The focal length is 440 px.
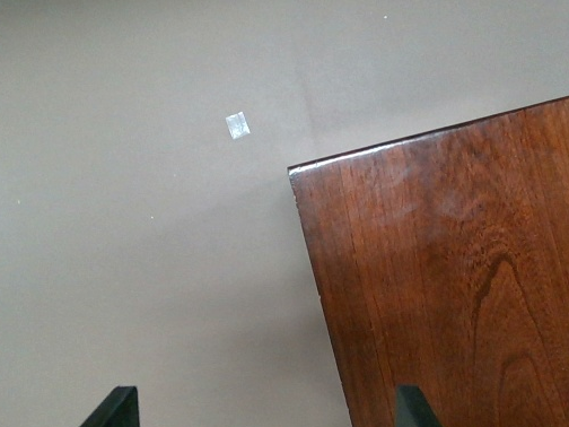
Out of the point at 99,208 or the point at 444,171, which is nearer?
the point at 444,171

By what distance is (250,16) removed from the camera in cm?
56.2

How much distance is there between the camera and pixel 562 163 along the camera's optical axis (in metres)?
0.35

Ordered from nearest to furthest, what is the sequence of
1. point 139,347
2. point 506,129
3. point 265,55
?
point 506,129, point 265,55, point 139,347

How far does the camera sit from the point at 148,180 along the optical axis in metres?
0.58

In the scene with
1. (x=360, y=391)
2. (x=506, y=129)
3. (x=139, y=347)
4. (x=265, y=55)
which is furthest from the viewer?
(x=139, y=347)

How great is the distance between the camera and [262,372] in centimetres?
59.5

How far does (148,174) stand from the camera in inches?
23.03

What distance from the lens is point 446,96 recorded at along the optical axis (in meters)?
0.55

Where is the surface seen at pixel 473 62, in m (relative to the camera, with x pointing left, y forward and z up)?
(-0.238, 0.549, 0.189)

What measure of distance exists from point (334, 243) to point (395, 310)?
0.08 metres

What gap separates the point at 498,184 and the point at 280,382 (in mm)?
394

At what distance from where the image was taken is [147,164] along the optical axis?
584mm

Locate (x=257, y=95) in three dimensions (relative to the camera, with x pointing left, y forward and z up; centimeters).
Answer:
(3.4, 56.9, 15.1)

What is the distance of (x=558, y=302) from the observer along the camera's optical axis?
0.36m

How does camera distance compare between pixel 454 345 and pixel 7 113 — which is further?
pixel 7 113

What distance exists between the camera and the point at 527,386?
0.37m

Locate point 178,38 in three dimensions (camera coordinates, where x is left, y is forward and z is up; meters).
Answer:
(0.135, 0.569, 0.223)

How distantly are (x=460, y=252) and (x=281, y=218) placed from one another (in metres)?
0.27

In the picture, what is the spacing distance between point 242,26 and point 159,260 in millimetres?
323

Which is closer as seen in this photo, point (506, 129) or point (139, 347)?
point (506, 129)

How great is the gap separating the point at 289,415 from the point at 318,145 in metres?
0.37

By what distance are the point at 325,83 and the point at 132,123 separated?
25.7cm
